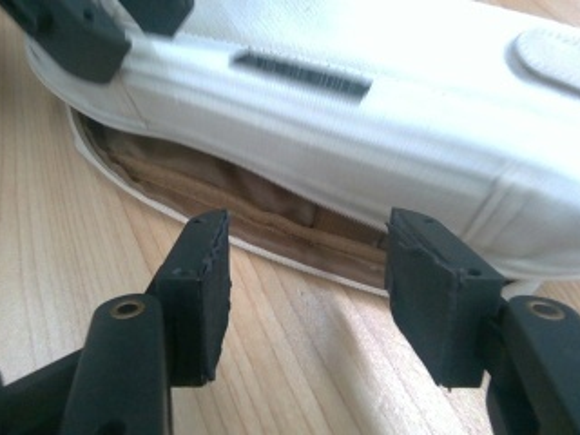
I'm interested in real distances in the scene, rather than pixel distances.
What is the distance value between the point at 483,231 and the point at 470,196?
0.011m

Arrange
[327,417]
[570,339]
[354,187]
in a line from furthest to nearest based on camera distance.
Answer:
[327,417] → [354,187] → [570,339]

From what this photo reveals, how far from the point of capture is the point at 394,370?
0.444 ft

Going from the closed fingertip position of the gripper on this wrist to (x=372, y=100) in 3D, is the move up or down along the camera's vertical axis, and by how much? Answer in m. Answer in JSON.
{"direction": "up", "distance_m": 0.038}

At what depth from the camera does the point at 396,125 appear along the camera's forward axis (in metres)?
0.107

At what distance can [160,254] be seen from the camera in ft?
0.506

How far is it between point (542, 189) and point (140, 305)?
10.3 cm

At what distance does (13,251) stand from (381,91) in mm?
153

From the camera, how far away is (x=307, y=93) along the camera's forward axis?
10.9cm

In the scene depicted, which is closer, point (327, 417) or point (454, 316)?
point (454, 316)

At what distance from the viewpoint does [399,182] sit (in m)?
0.094

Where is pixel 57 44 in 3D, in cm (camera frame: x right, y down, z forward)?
(-6.8, -5.1, 11.2)

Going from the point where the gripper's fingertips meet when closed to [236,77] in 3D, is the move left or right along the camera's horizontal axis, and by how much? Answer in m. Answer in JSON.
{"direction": "left", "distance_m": 0.020}

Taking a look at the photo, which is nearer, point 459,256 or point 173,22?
point 459,256

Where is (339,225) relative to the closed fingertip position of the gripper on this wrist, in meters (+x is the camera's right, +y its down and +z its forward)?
(0.014, -0.003, 0.034)

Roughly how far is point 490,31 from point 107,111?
0.140 m

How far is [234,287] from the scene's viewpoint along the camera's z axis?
0.149 metres

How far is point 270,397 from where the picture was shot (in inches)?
5.16

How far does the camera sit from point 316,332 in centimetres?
14.1

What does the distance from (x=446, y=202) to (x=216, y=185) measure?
0.093 meters

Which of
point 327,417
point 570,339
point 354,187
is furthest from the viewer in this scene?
point 327,417

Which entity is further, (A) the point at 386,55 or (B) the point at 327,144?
(A) the point at 386,55

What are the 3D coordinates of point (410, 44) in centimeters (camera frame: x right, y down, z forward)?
(4.3, -6.2, 14.2)

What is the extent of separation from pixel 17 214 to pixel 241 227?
99 mm

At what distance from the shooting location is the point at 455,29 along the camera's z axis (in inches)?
5.78

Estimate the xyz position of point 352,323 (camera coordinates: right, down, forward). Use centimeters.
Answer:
(2.2, 3.8, 14.3)

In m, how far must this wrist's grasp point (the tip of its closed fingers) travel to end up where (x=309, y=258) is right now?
0.036
